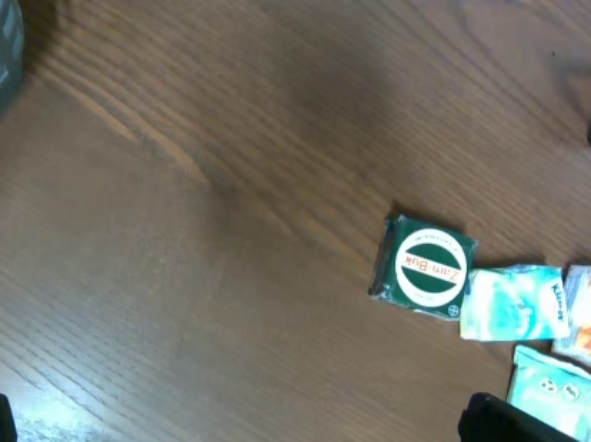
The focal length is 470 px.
Prompt: After a horizontal flip of the picture, would the teal packet at (558, 392) sit further to the left or right than the green packet at (424, 258)?
(A) right
(B) left
Response: (B) left

Prompt: If y grows downward from the top of the photo, does the green packet at (424, 258) have a smaller y than the teal packet at (558, 392)?
(A) no
(B) yes
Response: (B) yes

Prompt: If the image were cropped to keep only x < width / 2, would the green packet at (424, 258) be cut out?
(A) yes
(B) no
Response: (A) yes

Prompt: To get the teal packet at (558, 392) out of the picture by the longest sideways route, do I slide it right or left?
(A) right
(B) left
Response: (B) left

Prompt: Measuring distance in pixels from the image's bottom edge, which of the green packet at (424, 258) or the teal packet at (558, 392) is closer?
(A) the teal packet
(B) the green packet
Response: (A) the teal packet

